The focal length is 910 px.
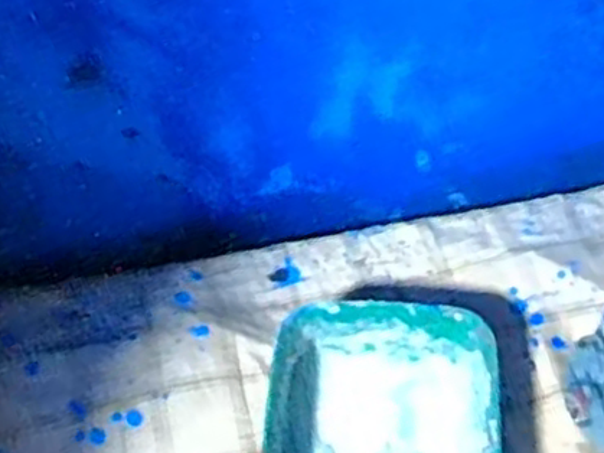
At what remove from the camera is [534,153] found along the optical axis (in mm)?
827

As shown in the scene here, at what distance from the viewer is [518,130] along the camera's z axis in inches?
30.91

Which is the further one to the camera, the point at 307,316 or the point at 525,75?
the point at 525,75

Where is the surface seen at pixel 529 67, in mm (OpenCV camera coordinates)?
(178, -124, 713)

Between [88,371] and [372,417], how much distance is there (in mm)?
202

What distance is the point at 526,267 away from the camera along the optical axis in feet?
2.22

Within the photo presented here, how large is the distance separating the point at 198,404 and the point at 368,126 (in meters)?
0.26

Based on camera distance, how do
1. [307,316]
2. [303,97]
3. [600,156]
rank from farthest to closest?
[600,156] > [303,97] > [307,316]

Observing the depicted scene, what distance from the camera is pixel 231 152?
689 mm

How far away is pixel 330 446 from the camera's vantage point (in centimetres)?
60.9

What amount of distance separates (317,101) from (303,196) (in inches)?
4.26

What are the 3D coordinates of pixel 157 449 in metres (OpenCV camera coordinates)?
(-0.097, 0.150, 0.609)

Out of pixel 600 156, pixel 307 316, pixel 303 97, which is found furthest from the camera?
pixel 600 156

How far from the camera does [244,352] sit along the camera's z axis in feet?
2.10

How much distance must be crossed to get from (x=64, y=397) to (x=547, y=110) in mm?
453

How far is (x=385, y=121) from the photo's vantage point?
28.26 inches

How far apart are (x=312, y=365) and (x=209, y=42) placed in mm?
228

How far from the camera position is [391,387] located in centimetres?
62.4

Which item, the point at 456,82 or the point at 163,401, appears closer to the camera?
the point at 163,401

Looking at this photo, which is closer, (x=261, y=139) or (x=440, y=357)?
(x=440, y=357)

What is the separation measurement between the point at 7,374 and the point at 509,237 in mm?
381

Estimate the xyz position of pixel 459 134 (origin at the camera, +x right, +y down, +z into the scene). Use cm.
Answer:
(13.1, -7.6, 75.8)

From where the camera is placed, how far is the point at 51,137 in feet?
2.07
